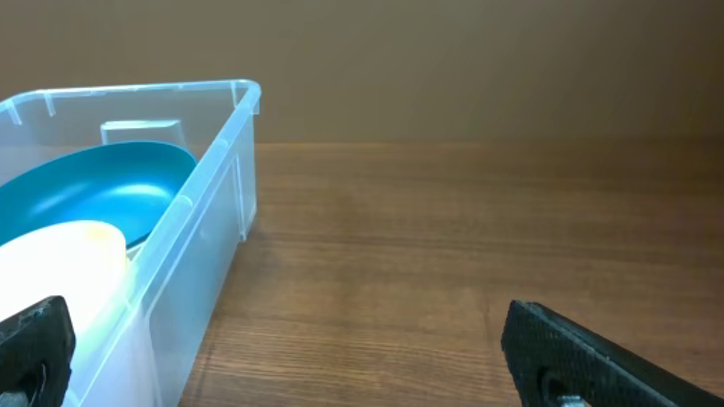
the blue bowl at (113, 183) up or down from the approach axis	Down.
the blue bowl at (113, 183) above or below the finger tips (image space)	Above.
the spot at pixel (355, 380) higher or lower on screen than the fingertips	Lower.
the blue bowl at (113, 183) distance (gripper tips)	42.3cm.
